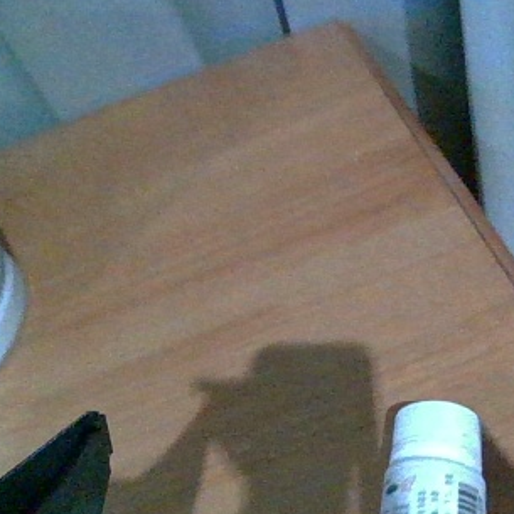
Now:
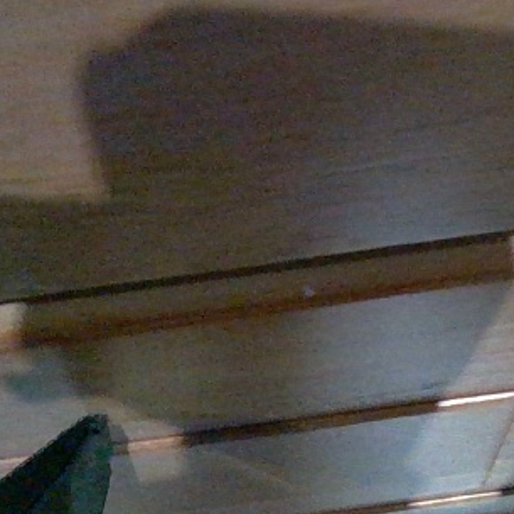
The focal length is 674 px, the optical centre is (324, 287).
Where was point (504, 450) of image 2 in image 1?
out of view
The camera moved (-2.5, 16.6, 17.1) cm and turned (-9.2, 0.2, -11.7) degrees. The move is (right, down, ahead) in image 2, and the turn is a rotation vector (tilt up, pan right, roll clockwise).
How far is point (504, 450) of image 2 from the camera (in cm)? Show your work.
Same point in image 1: out of view, so can't triangulate
Depth ≈ 14.2 cm
